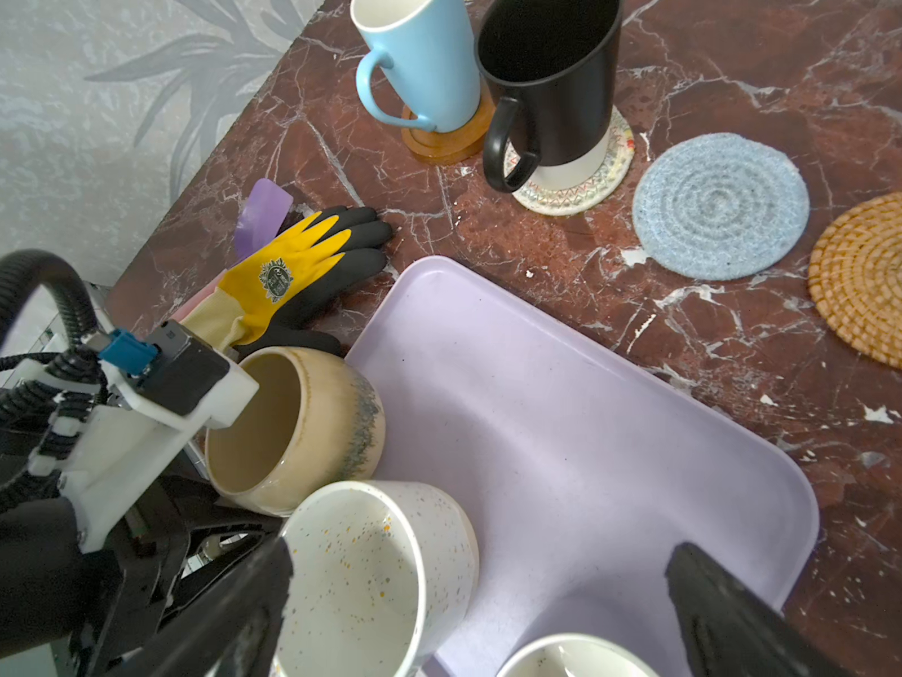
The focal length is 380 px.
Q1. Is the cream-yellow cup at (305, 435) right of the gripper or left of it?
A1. left

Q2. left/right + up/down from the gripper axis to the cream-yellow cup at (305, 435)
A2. 9.1 cm left and 5.2 cm down

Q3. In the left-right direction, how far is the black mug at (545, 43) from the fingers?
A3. 5.6 cm right

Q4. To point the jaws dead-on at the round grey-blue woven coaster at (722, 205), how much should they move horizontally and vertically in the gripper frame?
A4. 17.5 cm right and 4.7 cm up

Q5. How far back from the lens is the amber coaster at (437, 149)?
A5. 36.2 cm

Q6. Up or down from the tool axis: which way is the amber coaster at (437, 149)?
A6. up

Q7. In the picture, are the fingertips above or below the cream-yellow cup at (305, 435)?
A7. below

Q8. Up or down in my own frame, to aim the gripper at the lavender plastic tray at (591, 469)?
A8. down

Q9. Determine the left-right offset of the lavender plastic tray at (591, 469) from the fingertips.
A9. 7.8 cm right

